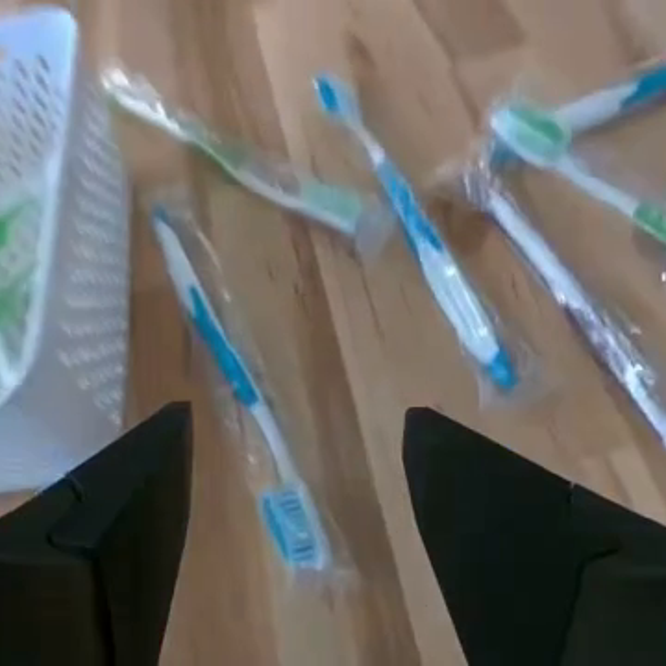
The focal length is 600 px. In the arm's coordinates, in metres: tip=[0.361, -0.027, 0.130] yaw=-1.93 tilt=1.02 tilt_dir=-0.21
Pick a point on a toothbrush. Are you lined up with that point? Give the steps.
Toothbrush: at (459, 302)
Where the gripper would land if lowered vertically: (365, 596)
Offset right in the image ≈ 0.051 m
Offset up in the image ≈ 0.103 m
Image right, in the arm's axes = (cos(yaw), sin(yaw)) = (cos(-1.93), sin(-1.93)) = (-0.352, -0.936)
Image up, in the arm's axes = (-sin(yaw), cos(yaw)) = (0.936, -0.352)
Move = offset right × image right + offset up × image up = 0.051 × (-0.352, -0.936) + 0.103 × (0.936, -0.352) = (0.078, -0.084) m
Target = tip + move = (0.361, -0.027) + (0.078, -0.084) = (0.439, -0.111) m
Length of the move = √(0.078² + (-0.084)²) = 0.115 m
Lined up (within 0.02 m)? 0.115 ≥ 0.02, so no
